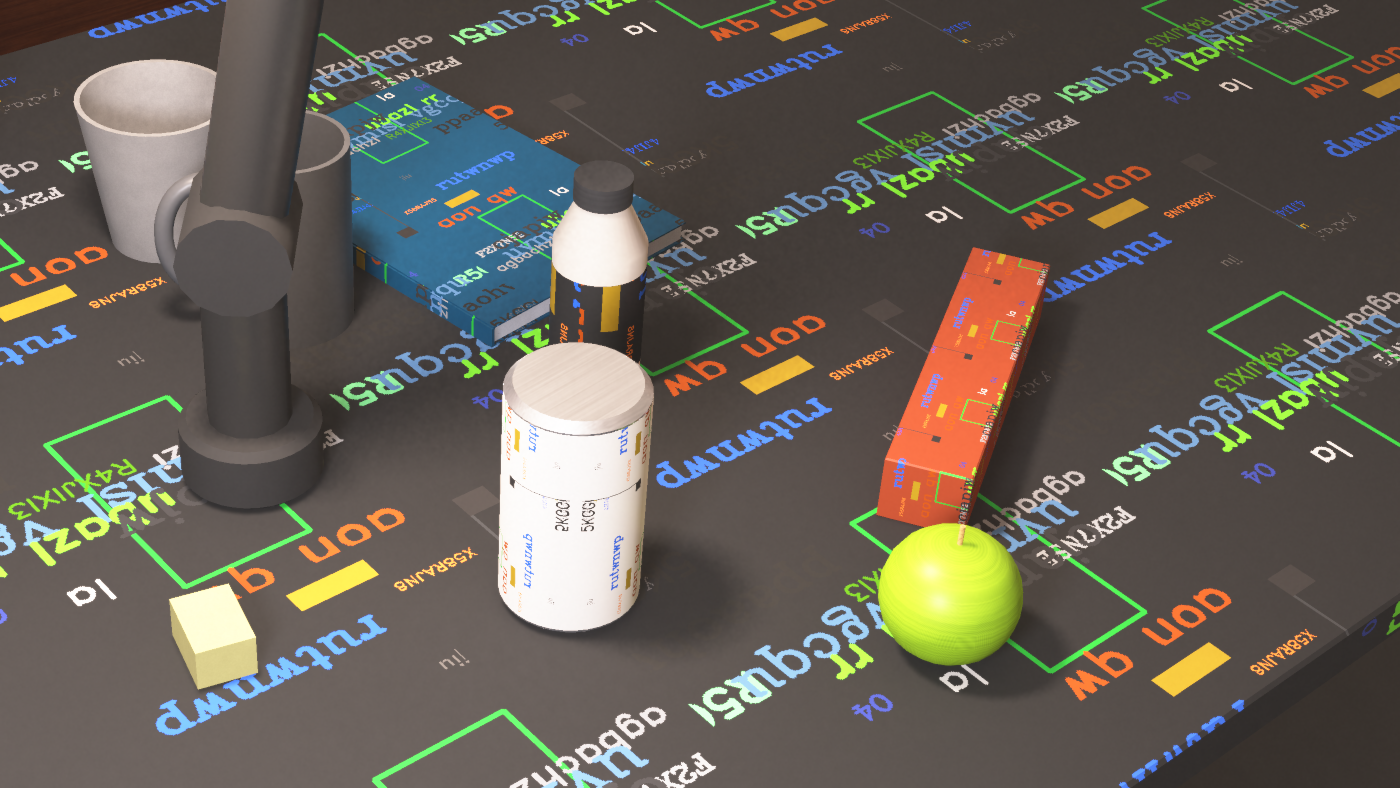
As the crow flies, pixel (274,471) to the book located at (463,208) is 271 millimeters.
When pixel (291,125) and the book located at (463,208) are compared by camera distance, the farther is the book located at (463,208).
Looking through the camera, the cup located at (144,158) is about 1196 millimeters away.
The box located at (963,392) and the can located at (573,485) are 255 millimeters apart.
